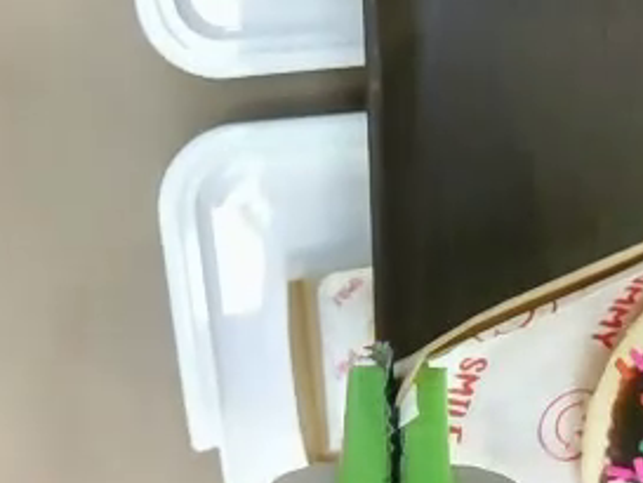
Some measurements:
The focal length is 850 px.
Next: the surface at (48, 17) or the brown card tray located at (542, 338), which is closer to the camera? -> brown card tray located at (542, 338)
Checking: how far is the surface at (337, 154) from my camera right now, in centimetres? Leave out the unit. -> 45.1
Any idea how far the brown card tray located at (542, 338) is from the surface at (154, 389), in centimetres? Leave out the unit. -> 36.3
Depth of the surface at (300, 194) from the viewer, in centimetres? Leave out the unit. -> 45.9
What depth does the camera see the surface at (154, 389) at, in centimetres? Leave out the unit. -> 49.4
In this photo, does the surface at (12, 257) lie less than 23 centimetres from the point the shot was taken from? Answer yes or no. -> no
